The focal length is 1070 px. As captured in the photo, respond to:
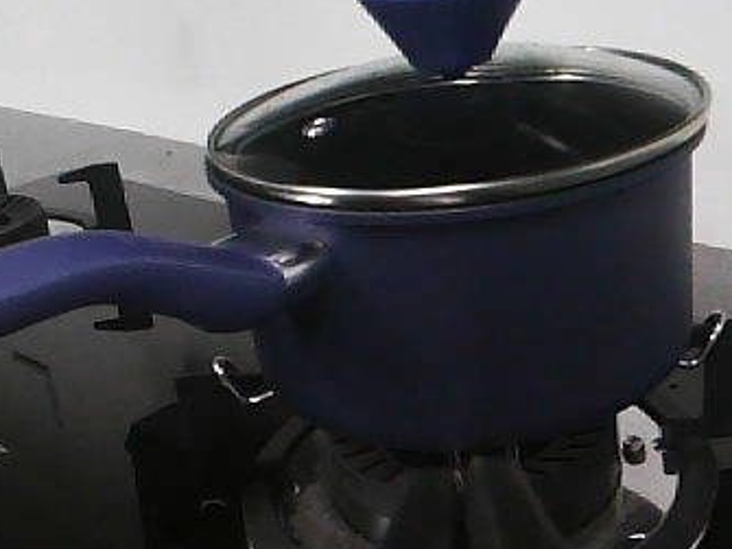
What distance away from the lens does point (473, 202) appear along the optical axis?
0.292 m

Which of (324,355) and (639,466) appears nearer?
(324,355)

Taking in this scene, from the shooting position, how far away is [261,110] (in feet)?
1.251

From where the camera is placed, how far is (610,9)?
60.6 centimetres

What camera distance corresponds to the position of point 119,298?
277 millimetres

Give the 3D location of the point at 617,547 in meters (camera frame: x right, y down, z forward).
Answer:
(0.086, 0.094, 0.364)

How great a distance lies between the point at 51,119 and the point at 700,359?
0.855m

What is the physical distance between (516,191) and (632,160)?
3.8cm

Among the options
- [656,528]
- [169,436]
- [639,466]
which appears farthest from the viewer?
[169,436]

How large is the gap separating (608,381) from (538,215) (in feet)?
0.210

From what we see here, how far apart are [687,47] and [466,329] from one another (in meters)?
0.343

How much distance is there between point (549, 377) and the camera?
0.317 meters

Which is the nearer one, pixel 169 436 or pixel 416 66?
pixel 416 66

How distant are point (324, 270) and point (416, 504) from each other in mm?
211

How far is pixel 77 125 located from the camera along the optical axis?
1066 millimetres

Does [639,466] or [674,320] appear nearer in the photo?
[674,320]

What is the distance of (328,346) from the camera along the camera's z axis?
322 millimetres

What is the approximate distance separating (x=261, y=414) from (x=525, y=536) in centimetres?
33.2

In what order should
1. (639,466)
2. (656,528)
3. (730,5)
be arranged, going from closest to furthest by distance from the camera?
(656,528)
(639,466)
(730,5)

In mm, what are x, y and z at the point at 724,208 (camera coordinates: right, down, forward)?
(208, -38, 606)

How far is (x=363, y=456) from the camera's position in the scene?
15.00 inches

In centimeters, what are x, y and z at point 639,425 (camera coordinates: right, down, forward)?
(11.0, 6.1, 42.3)

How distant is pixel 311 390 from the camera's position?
334 millimetres
